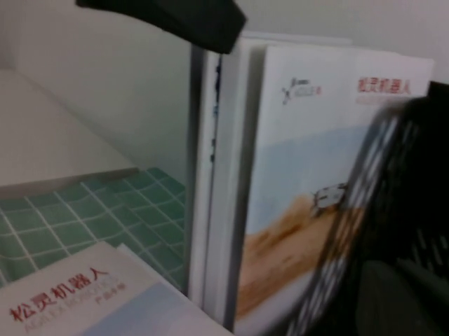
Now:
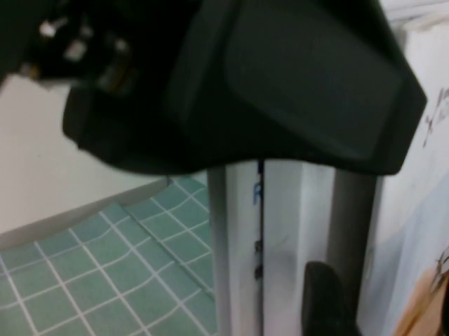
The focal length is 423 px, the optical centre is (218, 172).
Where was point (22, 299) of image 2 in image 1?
[16, 232]
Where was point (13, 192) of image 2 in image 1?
[12, 153]
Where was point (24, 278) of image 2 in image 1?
[16, 219]
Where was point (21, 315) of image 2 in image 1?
[14, 243]
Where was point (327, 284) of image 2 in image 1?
on the gripper
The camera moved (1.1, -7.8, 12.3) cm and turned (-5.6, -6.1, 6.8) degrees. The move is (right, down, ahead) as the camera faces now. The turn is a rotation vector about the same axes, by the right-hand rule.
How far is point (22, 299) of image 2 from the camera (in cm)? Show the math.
Match in image 1: (16, 232)
Lens distortion: small
Corrected for the turn = (16, 232) rotated by (5.6, 6.1, -6.8) degrees = (76, 208)
Disparity in y = 208 - 299 = -91 px
Pixels from centre = 208 - 172 = 36 px
Depth = (focal length × move down - pixels from centre × move ahead) / disparity = (423 × (-7.8) - 36 × 12.3) / (-91) = (-3299.4 - 442.8) / (-91) = -3742.2 / (-91) = 41.1 cm
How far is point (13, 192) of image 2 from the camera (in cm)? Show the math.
Match in image 1: (12, 153)
Lens distortion: small
Corrected for the turn = (12, 153) rotated by (5.6, 6.1, -6.8) degrees = (61, 134)
Disparity in y = 134 - 192 = -58 px
Pixels from centre = 134 - 172 = -38 px
Depth = (focal length × move down - pixels from centre × move ahead) / disparity = (423 × (-7.8) - (-38) × 12.3) / (-58) = (-3299.4 - (-467.4)) / (-58) = -2832 / (-58) = 48.8 cm
